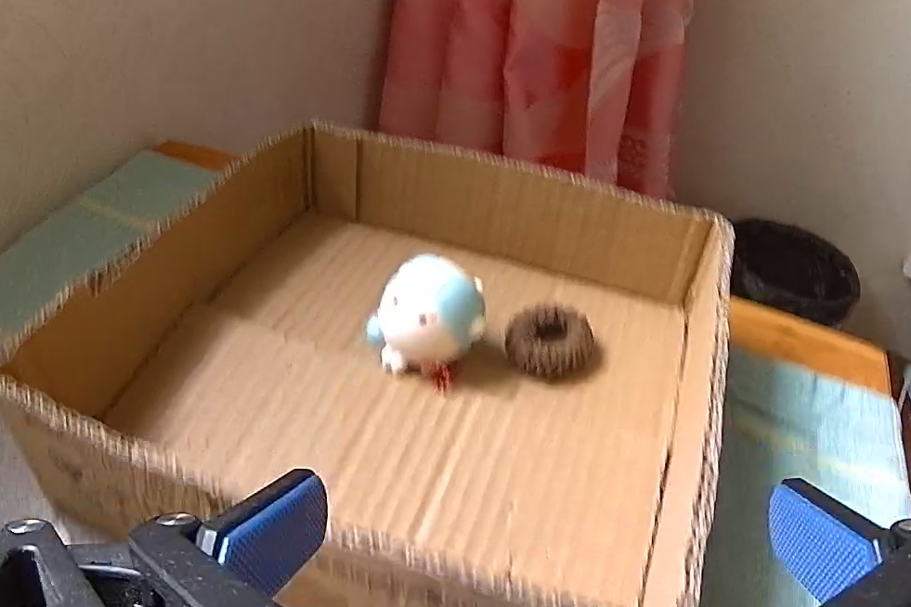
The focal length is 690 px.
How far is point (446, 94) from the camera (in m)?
0.778
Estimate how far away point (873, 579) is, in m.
0.078
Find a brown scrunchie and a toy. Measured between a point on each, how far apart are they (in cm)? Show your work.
Brown scrunchie: at (551, 342), depth ≈ 33.8 cm
Toy: at (426, 322), depth ≈ 29.3 cm
Offset across the image ≈ 5.4 cm
Depth offset = 33.8 - 29.3 = 4.5 cm
Distance = √(offset across the image² + depth offset²) = √(5.4² + 4.5²) = 7.0 cm
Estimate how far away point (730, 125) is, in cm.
111.3
